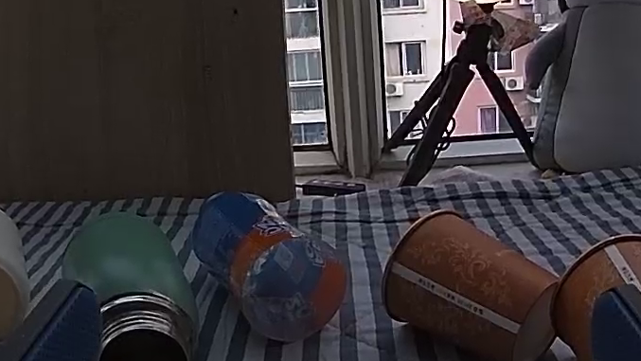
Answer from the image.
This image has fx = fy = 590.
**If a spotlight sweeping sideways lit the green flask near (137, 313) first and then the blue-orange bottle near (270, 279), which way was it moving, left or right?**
right

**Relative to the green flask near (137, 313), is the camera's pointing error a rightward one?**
yes

